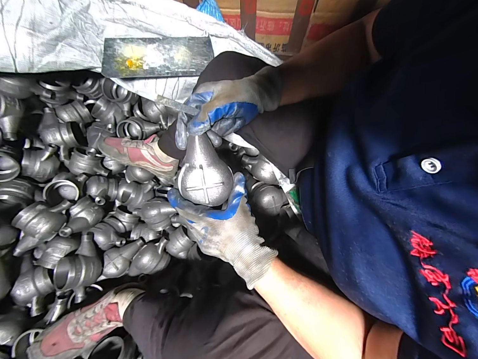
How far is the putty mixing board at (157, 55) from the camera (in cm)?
47.3
